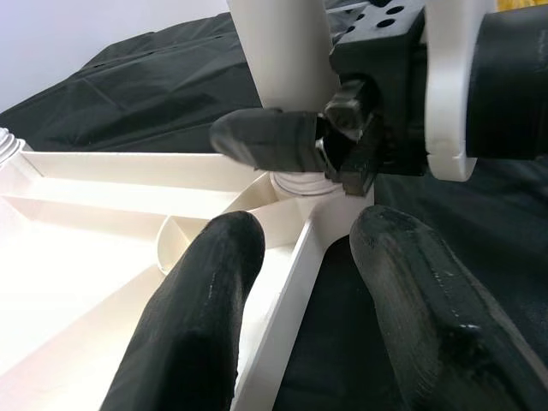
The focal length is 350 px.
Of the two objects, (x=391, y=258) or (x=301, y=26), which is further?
(x=301, y=26)

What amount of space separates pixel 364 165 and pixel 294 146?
0.085 feet

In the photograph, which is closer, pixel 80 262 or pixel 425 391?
pixel 425 391

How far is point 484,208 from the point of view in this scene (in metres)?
0.199

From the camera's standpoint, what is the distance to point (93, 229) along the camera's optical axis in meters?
0.266

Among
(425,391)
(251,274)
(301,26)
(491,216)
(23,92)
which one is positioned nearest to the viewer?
(425,391)

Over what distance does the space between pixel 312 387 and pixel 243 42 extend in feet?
0.495

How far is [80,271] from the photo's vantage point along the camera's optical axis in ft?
0.797

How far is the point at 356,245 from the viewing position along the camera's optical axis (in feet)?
0.308

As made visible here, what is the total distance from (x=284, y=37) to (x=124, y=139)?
1.078 ft

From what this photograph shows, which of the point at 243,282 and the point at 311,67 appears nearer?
the point at 243,282

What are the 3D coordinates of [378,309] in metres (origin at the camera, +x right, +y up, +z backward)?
(0.024, -0.024, -0.081)

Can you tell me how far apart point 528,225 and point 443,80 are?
132 millimetres

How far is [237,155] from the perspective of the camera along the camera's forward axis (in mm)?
148

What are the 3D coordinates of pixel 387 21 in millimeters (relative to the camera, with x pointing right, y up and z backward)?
(34, 59, -108)

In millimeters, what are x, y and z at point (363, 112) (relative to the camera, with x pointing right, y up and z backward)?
(27, 30, -109)

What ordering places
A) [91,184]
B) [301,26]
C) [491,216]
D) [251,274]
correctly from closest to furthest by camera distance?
[251,274]
[301,26]
[491,216]
[91,184]

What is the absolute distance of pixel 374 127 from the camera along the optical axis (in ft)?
0.384

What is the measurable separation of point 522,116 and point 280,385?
5.34 inches

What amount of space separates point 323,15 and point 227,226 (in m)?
0.103

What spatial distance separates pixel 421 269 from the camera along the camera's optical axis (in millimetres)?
64

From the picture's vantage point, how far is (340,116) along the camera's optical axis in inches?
4.29

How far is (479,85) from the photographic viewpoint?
9.5 cm
